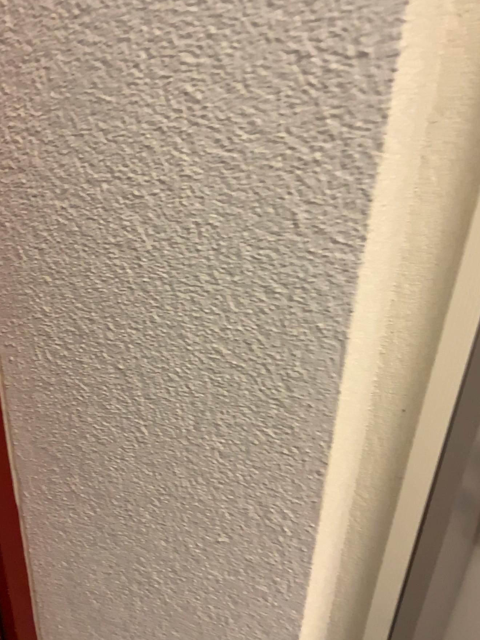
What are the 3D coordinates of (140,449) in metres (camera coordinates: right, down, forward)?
(-0.08, 0.11, 0.49)

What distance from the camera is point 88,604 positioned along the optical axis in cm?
62

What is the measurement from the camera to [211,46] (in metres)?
0.33

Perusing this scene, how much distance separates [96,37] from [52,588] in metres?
0.56

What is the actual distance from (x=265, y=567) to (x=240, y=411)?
0.15m

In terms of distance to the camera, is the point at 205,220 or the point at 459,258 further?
the point at 459,258

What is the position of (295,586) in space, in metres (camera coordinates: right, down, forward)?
(0.05, 0.22, 0.48)

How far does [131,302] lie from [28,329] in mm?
117

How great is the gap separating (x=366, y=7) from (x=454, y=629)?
39.2 inches

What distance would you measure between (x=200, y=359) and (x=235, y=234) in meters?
0.10

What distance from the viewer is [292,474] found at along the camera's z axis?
431mm

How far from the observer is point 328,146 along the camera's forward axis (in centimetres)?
32

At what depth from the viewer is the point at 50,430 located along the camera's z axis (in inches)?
20.7

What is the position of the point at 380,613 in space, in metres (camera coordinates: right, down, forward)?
(0.20, 0.43, 0.85)

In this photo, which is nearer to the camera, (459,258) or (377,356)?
(459,258)

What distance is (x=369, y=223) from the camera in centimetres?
34

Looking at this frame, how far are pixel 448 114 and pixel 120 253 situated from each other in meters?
0.38

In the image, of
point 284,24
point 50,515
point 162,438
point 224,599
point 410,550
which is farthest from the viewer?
point 410,550

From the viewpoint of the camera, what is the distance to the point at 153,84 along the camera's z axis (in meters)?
0.35

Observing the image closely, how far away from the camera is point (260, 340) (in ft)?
1.29

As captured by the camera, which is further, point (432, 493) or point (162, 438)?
point (432, 493)

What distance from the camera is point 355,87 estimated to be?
12.1 inches

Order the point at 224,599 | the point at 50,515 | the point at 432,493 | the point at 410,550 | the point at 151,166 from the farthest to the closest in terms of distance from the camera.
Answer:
the point at 410,550 > the point at 432,493 > the point at 50,515 > the point at 224,599 > the point at 151,166
